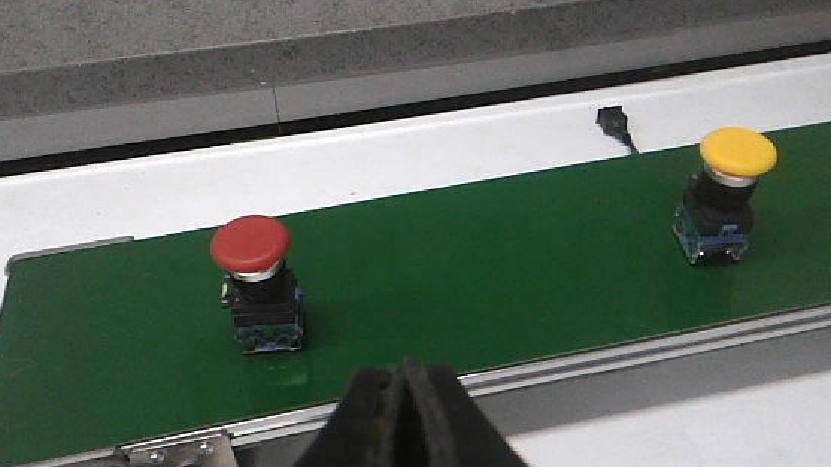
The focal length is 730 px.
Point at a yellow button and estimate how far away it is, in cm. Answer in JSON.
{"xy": [736, 151], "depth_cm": 38.3}
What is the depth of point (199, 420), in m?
0.373
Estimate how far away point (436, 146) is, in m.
0.629
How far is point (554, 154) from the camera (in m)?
0.615
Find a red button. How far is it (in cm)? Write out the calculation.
Pixel: (252, 242)
Endpoints: (212, 243), (288, 243)
Size in pixels = 288 - 212 = 76 px
True size ≈ 3.7 cm
Distance from the camera = focal length · true size / size in pixels = 730 · 3.7 / 76 = 35.5 cm
